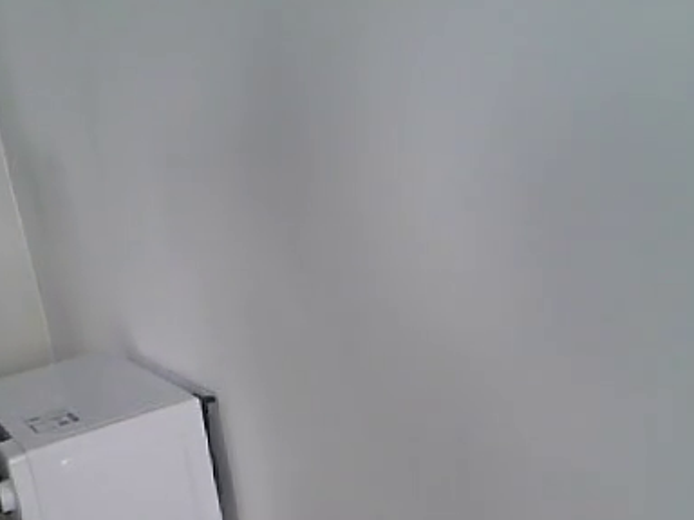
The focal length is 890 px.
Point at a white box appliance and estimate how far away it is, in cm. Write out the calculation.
Position in the image: (98, 445)
Edge pixels: (0, 498), (206, 443)
Span in pixels = √((206 − 0)² + (498 − 443)²) = 213 px
Physical span ≈ 30.9 cm
Depth = focal length × physical span / span in pixels = 890 × 30.9 / 213 = 129.1 cm
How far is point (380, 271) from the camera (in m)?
0.860
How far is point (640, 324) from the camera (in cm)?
60.4
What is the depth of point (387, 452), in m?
0.943
